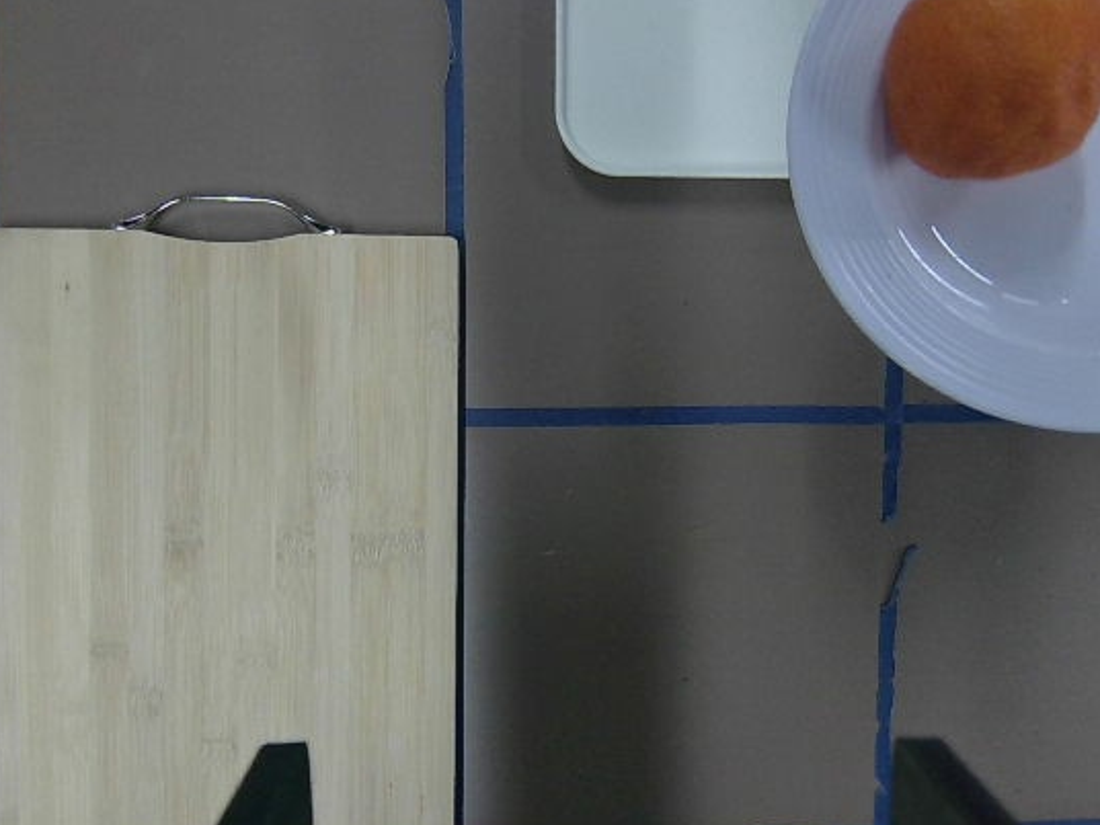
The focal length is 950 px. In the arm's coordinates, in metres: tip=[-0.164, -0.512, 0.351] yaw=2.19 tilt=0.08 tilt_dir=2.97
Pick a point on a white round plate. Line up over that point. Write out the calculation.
White round plate: pixel (1016, 292)
Spot straight below the gripper: (505, 497)
Gap right in the image: about 0.210 m
Gap up in the image: about 0.098 m
Image right, in the arm's axes = (cos(yaw), sin(yaw)) = (cos(2.19), sin(2.19)) = (-0.580, 0.814)
Image up, in the arm's axes = (-sin(yaw), cos(yaw)) = (-0.814, -0.580)
Move = gap right * image right + gap up * image up = 0.210 * (-0.580, 0.814) + 0.098 * (-0.814, -0.580) = (-0.202, 0.114) m
Target = tip + move = (-0.164, -0.512) + (-0.202, 0.114) = (-0.366, -0.398) m
Length of the move = sqrt((-0.202)^2 + 0.114^2) = 0.232 m
Lined up already (within 0.02 m)? 0.232 >= 0.02, so no
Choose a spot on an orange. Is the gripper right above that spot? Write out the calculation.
Orange: pixel (994, 35)
Spot straight below the gripper: (505, 497)
Gap right in the image: about 0.166 m
Gap up in the image: about 0.183 m
Image right, in the arm's axes = (cos(yaw), sin(yaw)) = (cos(2.19), sin(2.19)) = (-0.580, 0.814)
Image up, in the arm's axes = (-sin(yaw), cos(yaw)) = (-0.814, -0.580)
Move = gap right * image right + gap up * image up = 0.166 * (-0.580, 0.814) + 0.183 * (-0.814, -0.580) = (-0.245, 0.029) m
Target = tip + move = (-0.164, -0.512) + (-0.245, 0.029) = (-0.409, -0.483) m
Length of the move = sqrt((-0.245)^2 + 0.029^2) = 0.247 m
Lined up (within 0.02 m)? 0.247 >= 0.02, so no
